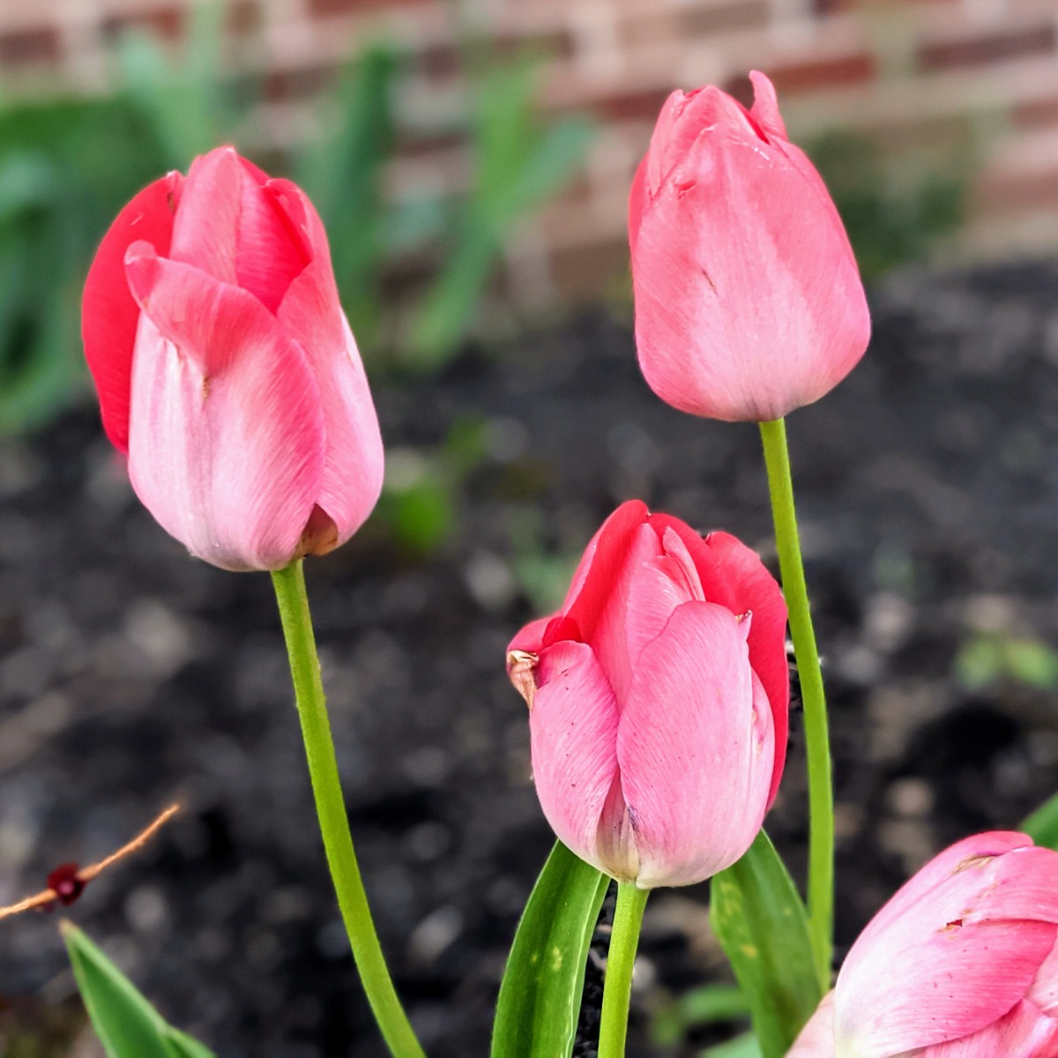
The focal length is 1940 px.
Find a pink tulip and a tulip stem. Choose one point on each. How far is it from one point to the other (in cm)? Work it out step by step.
Pink tulip: pixel (232, 366), depth ≈ 31.4 cm
Tulip stem: pixel (808, 698), depth ≈ 34.7 cm
Gap in the image plane ≈ 11.3 cm
Depth gap = 34.7 - 31.4 = 3.3 cm
Distance = sqrt(gap in the image plane^2 + depth gap^2) = sqrt(11.3^2 + 3.3^2) = 11.8 cm
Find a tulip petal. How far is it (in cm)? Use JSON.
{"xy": [332, 370], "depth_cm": 32.2}
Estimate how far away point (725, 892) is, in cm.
38.2
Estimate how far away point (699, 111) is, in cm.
32.1
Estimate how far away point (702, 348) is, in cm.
32.5
